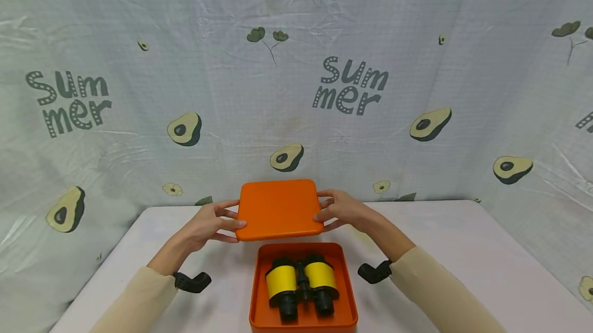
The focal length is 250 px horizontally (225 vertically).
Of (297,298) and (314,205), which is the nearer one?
(297,298)

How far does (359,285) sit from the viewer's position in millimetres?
532

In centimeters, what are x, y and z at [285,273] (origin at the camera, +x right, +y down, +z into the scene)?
(-2.1, 23.4, 49.3)

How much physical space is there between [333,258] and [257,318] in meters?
0.191

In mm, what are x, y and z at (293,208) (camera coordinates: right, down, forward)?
(-6, 103, 556)

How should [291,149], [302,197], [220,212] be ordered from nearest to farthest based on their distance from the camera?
[220,212] < [302,197] < [291,149]

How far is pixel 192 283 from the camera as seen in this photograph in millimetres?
414

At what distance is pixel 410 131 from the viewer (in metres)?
0.646

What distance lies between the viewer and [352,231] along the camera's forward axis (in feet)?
2.097

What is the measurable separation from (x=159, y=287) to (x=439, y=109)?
701 mm

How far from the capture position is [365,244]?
0.610m

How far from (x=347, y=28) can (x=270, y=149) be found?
0.346 metres

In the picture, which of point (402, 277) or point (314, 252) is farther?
point (314, 252)

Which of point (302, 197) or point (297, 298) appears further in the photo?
point (302, 197)

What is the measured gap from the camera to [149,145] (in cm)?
63.1

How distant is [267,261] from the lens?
532 millimetres

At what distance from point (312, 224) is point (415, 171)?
0.381 m

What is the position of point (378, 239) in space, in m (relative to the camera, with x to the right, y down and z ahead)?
(0.139, 0.138, 0.431)

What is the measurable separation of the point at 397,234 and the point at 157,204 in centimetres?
65.6

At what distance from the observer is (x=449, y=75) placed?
0.572 metres

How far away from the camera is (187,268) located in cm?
54.0

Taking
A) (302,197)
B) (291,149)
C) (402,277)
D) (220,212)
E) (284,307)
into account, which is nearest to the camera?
(402,277)

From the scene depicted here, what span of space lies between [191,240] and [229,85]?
1.234ft
